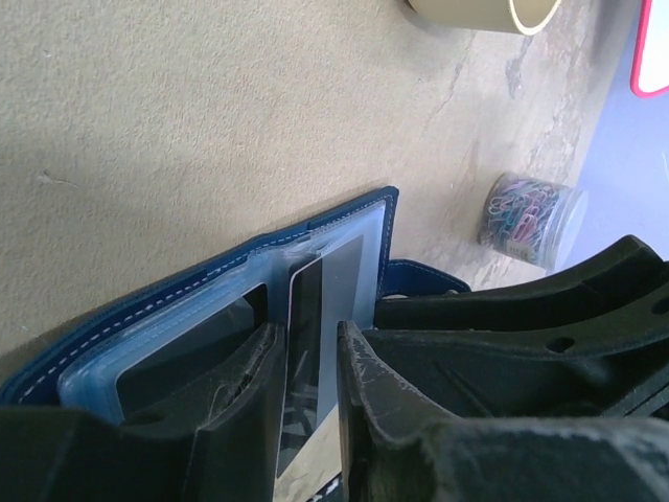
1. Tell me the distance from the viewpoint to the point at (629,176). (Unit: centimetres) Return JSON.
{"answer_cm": 56.9}
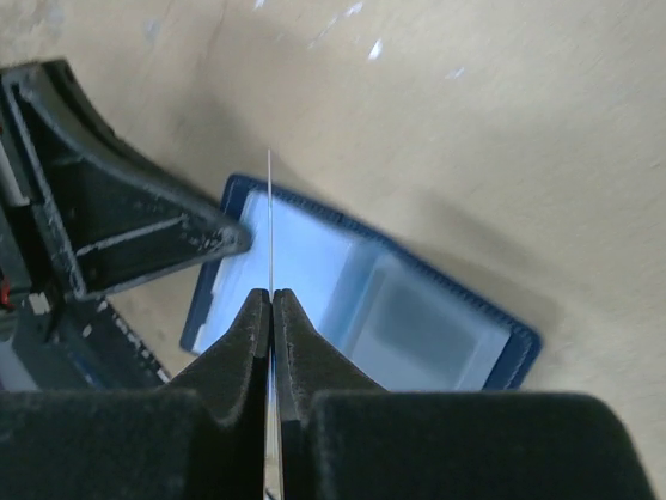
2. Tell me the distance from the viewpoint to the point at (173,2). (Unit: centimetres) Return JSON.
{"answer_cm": 28.2}
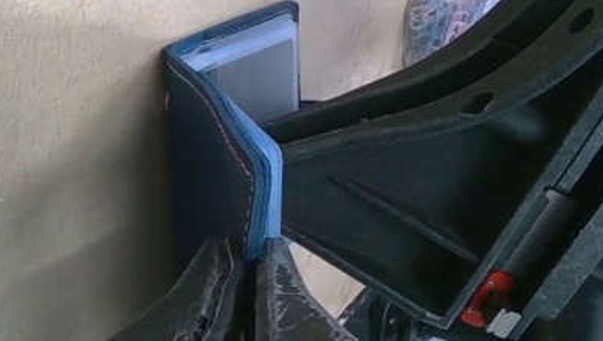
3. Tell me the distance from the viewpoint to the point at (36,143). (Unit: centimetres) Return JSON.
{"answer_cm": 15.6}
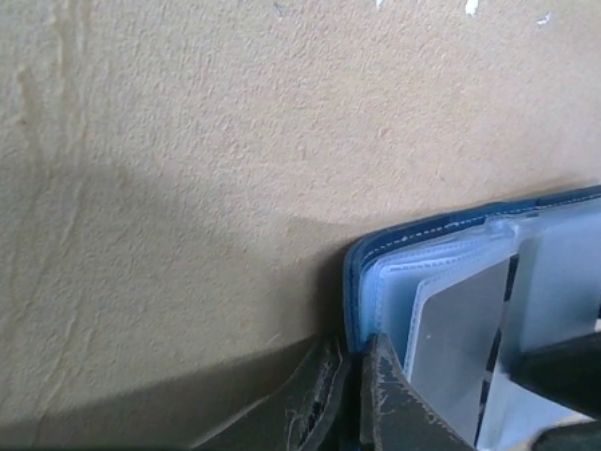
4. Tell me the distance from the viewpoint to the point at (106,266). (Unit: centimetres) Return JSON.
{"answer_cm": 10.9}
